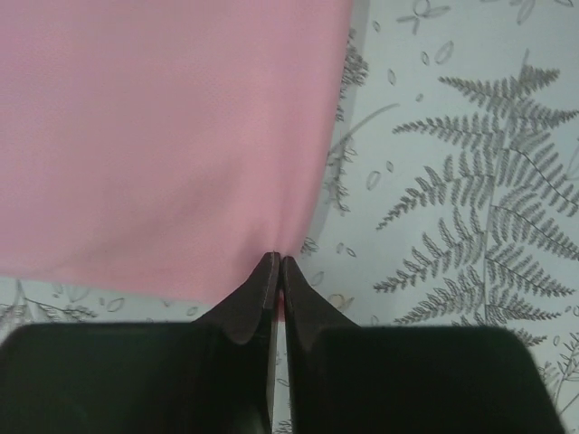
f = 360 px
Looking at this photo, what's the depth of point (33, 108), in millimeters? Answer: 138 millimeters
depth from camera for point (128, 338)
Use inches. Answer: 1.3 inches
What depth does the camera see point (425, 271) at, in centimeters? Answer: 16.4 centimeters
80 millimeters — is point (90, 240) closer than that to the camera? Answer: no
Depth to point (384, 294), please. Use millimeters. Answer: 166 millimeters
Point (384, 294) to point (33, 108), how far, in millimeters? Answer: 168 millimeters
